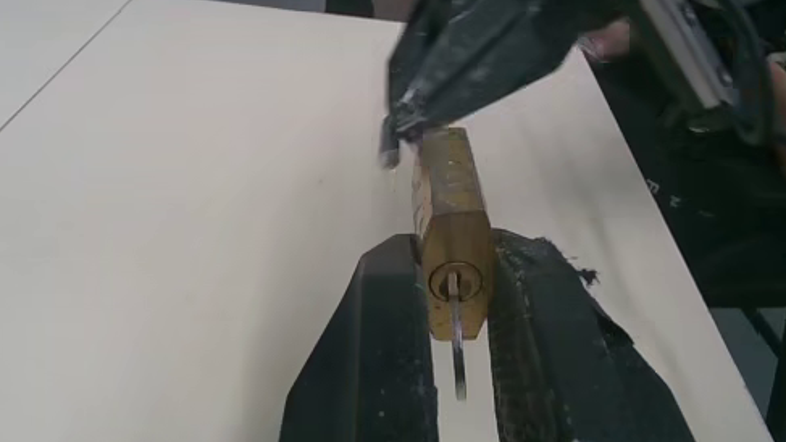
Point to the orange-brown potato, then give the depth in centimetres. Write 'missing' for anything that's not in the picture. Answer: missing
